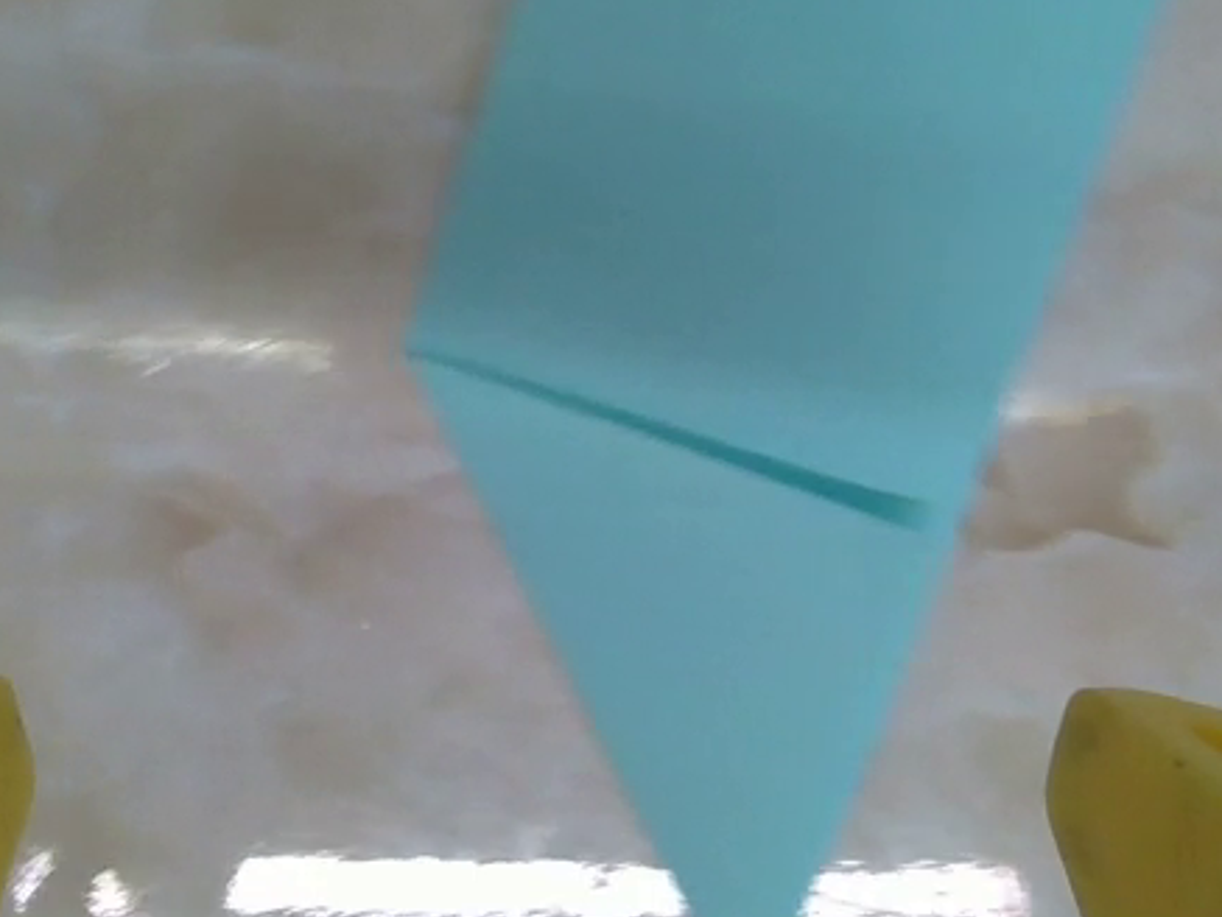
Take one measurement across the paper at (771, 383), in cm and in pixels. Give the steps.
Physical span ≈ 9.9 cm
Opposite edges: (437, 253), (976, 464)
Apparent span = √((976 − 437)² + (464 − 253)²) = 579 px
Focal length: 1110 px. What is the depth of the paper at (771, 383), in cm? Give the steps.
Depth = focal length × physical span / apparent span = 1110 × 9.9 / 579 = 19.0 cm
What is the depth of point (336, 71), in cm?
17.5
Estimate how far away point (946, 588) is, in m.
0.19
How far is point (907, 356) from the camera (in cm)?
18.7
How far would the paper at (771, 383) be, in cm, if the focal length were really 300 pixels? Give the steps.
Depth = focal length × physical span / apparent span = 300 × 9.9 / 579 = 5.1 cm
